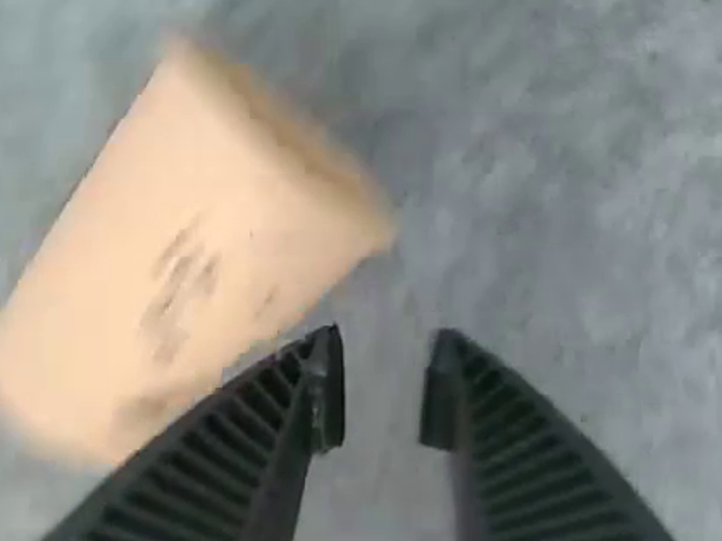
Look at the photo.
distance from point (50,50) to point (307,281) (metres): 0.124
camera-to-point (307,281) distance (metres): 0.174
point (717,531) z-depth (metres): 0.229
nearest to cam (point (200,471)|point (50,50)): point (200,471)
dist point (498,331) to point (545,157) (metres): 0.054
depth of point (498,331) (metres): 0.232
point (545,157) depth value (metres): 0.230
